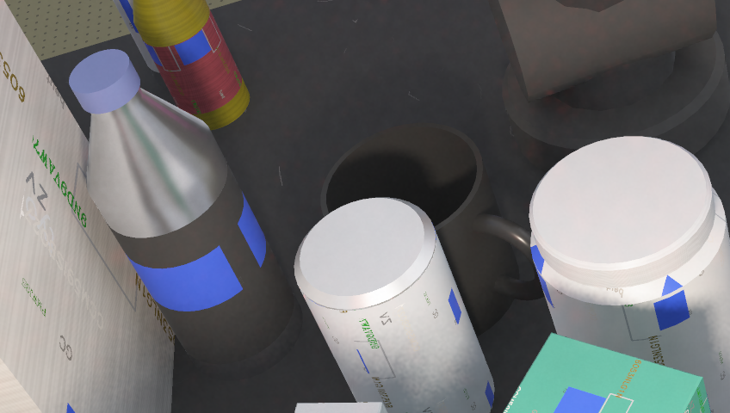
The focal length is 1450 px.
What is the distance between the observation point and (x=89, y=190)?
2.303ft

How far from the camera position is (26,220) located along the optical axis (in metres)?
0.649

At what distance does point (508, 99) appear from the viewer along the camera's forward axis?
0.815 meters

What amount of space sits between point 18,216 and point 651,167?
0.907ft

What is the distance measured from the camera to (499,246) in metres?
0.734

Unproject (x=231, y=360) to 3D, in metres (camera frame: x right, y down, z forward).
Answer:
(-0.070, 0.082, 0.764)

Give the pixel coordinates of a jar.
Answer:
[638,256]

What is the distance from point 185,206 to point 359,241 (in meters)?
0.095

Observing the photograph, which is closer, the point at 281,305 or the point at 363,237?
the point at 363,237

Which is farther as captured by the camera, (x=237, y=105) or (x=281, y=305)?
(x=237, y=105)

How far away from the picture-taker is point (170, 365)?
0.793m

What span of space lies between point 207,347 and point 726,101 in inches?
12.31

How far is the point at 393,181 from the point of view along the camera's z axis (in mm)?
774

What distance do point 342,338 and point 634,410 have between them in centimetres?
18.0

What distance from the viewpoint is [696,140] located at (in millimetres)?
781

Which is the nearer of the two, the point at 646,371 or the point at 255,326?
the point at 646,371

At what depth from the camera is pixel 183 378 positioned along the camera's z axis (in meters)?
0.789

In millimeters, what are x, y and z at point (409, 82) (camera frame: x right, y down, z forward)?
(28, -78, 905)
